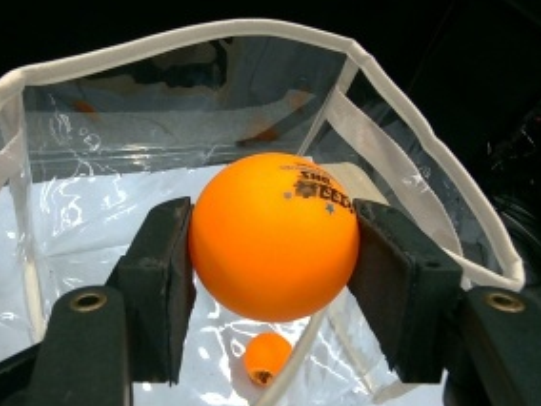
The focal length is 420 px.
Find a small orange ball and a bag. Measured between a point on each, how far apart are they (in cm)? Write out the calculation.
Small orange ball: at (267, 353), depth ≈ 31.6 cm
Bag: at (6, 168), depth ≈ 20.8 cm
Gap in the image plane ≈ 19.1 cm
Depth gap = 31.6 - 20.8 = 10.8 cm
Distance = √(gap in the image plane² + depth gap²) = √(19.1² + 10.8²) = 21.9 cm
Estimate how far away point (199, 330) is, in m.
0.348
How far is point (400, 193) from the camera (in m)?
0.288
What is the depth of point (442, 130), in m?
1.418
